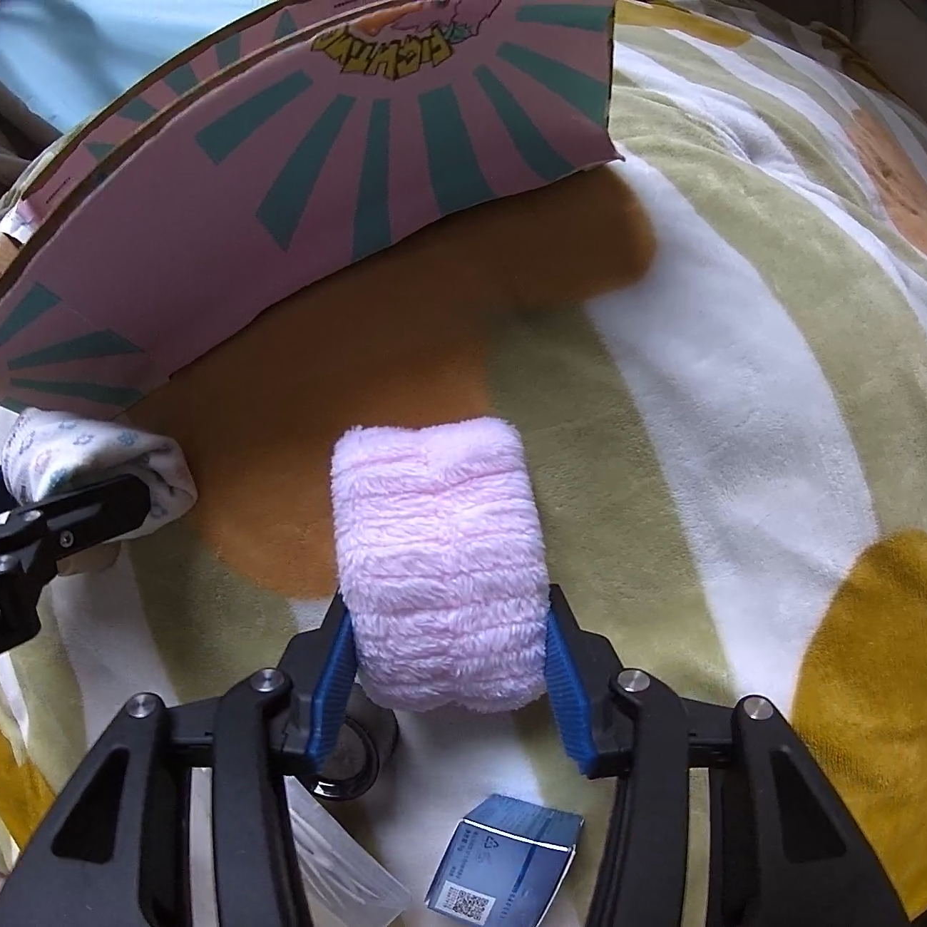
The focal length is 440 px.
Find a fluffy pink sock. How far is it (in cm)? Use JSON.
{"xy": [439, 548], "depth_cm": 10.2}
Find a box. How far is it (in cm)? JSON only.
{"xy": [507, 861], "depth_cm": 8.9}
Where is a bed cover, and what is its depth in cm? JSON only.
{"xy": [744, 342], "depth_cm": 11.4}
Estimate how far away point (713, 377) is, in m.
0.118
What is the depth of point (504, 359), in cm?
14.0
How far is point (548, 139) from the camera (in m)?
0.129
